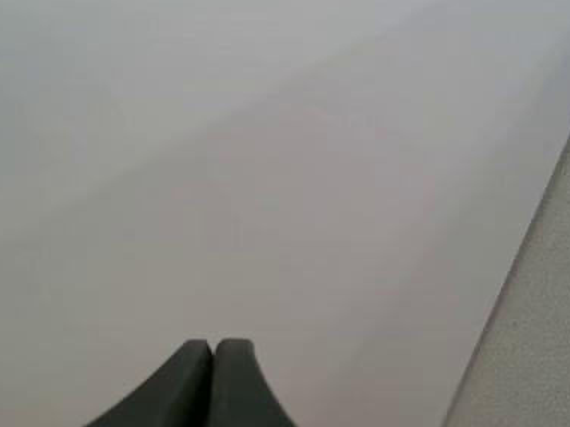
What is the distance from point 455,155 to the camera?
1.544ft

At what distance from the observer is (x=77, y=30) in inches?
13.29

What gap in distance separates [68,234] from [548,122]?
38.9 centimetres

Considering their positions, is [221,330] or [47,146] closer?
[47,146]

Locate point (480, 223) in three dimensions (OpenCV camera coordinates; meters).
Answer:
(0.174, 0.009, 0.518)

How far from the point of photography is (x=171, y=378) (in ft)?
0.32

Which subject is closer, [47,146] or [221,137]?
[47,146]

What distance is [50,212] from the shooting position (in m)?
0.39

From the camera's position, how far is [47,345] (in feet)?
1.46

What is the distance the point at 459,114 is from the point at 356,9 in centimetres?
12.6

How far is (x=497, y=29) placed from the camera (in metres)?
0.42

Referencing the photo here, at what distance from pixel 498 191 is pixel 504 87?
3.79 inches

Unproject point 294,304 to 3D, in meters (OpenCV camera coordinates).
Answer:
(0.008, 0.078, 0.499)

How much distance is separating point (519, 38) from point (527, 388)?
0.32 meters

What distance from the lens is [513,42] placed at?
0.43m

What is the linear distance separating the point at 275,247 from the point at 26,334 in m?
0.20

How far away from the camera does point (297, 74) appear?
393mm

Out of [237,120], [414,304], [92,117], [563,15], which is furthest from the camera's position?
[414,304]

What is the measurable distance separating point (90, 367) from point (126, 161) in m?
0.19

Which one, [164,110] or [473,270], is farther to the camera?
[473,270]

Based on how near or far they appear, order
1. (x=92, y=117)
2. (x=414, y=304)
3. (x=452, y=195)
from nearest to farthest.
(x=92, y=117) < (x=452, y=195) < (x=414, y=304)

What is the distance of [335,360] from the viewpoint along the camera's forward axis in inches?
21.58

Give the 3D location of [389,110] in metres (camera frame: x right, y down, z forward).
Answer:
(0.077, -0.077, 0.430)
